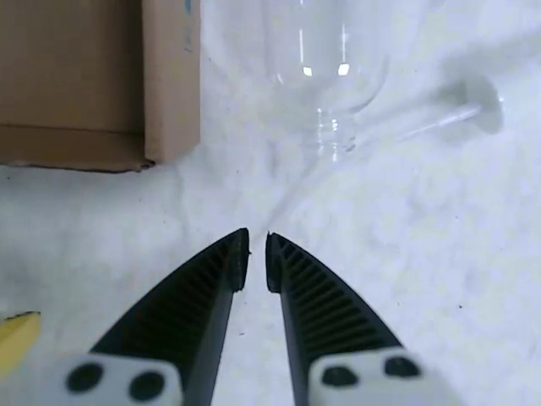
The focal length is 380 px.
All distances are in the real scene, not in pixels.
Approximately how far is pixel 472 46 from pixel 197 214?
13.0 centimetres

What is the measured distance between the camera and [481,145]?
15.7 cm

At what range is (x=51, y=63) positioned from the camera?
15.3cm

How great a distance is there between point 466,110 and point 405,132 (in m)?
0.026

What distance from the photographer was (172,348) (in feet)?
0.274

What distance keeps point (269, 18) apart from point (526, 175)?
0.123 meters

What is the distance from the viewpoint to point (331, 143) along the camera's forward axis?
0.159m

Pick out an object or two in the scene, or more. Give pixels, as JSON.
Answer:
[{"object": "thin clear tube", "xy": [439, 118]}, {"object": "clear bottle", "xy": [325, 59]}, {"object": "cardboard box", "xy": [170, 85]}]

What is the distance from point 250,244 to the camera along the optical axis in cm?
17.1

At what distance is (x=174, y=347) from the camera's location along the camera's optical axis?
0.084m

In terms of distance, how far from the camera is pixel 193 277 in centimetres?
11.0

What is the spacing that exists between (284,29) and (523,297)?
0.156 m

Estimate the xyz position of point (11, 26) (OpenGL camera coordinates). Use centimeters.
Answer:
(-10.5, 7.0, -15.0)

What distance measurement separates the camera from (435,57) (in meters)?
0.152

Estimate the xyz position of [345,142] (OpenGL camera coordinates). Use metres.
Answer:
(0.029, 0.025, -0.158)
